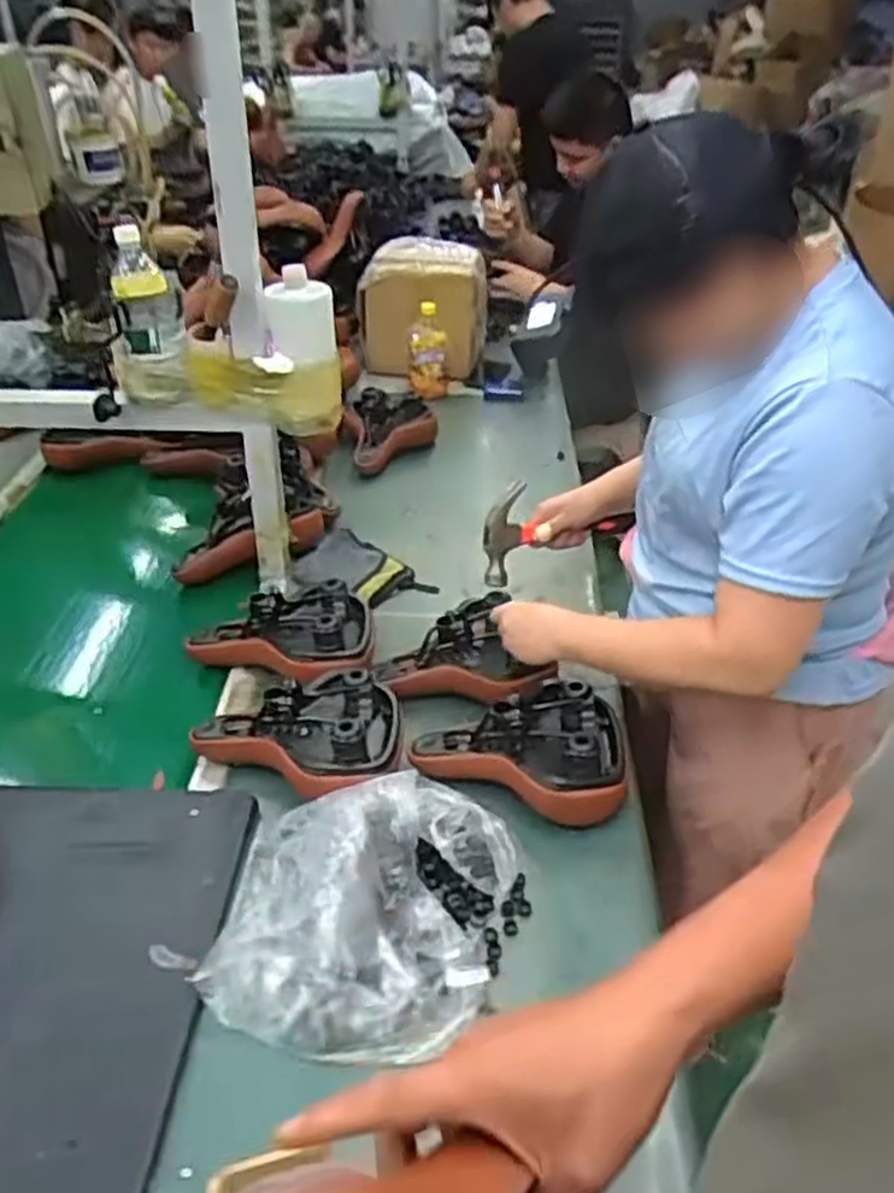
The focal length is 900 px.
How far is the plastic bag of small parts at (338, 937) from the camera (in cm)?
89.1
